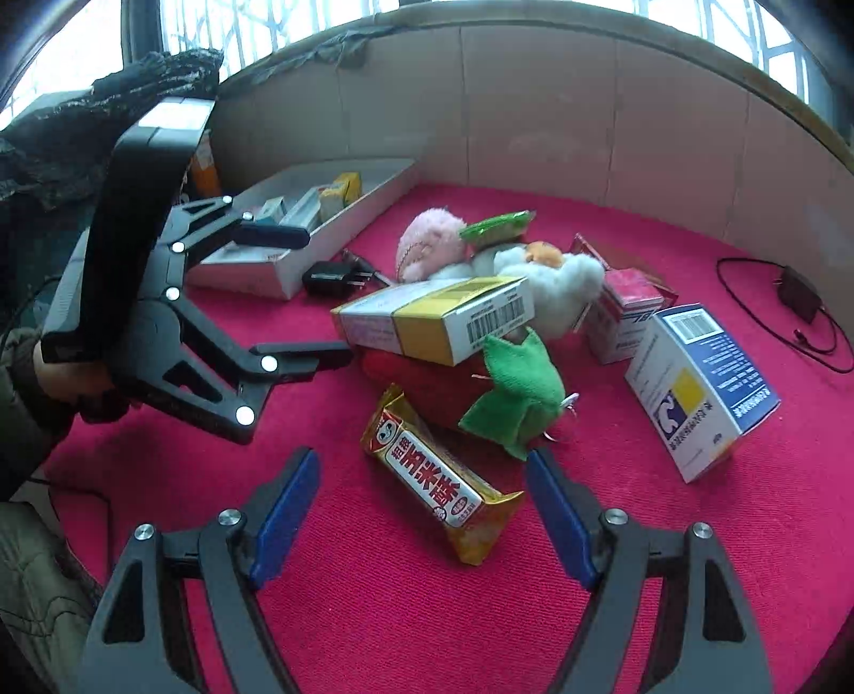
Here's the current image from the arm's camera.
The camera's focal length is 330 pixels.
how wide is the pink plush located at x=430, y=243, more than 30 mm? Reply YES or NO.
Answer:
YES
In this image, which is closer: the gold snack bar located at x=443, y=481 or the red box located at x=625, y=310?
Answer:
It's the gold snack bar.
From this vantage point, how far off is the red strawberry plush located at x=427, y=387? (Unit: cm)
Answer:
Roughly 14.5 cm.
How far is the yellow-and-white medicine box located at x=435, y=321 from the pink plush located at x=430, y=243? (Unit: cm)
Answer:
Close to 10.5 cm.
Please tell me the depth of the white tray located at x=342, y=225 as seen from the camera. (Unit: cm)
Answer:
Close to 29.7 cm.
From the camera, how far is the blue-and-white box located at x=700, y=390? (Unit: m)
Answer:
I'd say 0.112 m.
